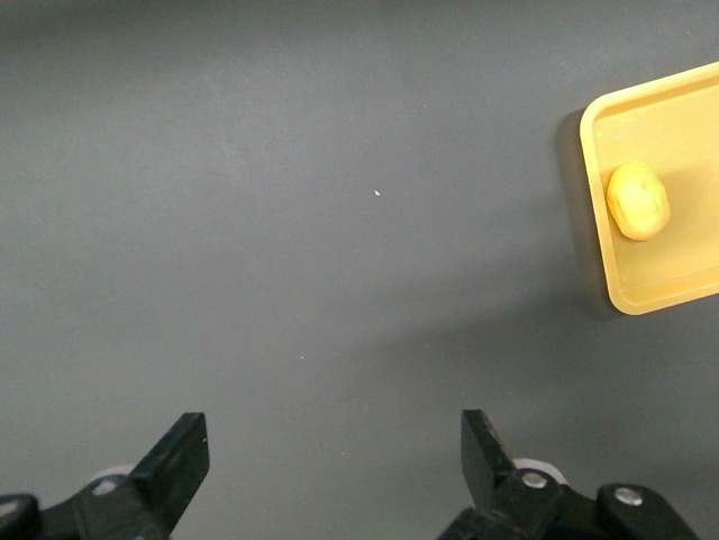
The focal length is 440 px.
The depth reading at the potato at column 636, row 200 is 475 millimetres.
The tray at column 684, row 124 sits 514 millimetres from the camera.
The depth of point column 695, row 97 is 509 millimetres.
